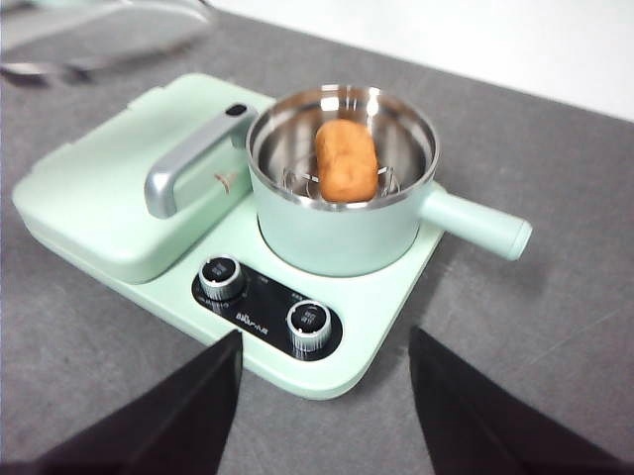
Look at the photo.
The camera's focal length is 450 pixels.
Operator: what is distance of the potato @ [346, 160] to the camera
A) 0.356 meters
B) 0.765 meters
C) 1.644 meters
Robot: A
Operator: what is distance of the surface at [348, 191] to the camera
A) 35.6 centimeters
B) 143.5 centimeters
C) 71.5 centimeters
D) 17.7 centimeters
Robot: A
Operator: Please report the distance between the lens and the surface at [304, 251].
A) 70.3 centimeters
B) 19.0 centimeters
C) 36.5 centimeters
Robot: C
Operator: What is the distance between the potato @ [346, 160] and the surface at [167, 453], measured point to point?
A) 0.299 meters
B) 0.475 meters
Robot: A
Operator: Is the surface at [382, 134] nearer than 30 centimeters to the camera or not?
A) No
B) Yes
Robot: A
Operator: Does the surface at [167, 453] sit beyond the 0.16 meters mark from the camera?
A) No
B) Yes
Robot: A
